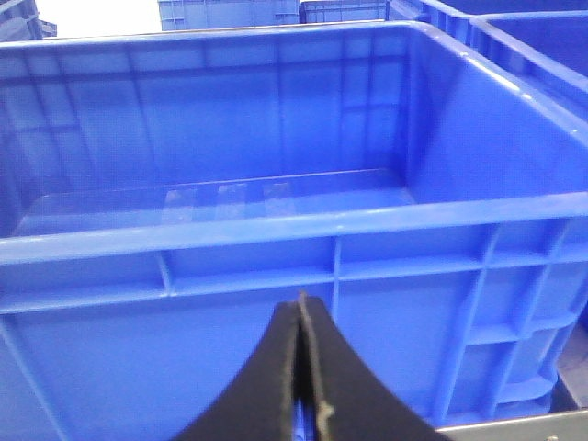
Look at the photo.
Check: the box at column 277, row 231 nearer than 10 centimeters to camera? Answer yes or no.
No.

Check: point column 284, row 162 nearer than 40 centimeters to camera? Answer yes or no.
No.

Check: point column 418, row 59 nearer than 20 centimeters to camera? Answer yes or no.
No.

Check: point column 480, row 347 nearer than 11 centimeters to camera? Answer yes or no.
No.

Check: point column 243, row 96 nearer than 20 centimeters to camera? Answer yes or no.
No.

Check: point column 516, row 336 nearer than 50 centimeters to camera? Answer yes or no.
Yes.

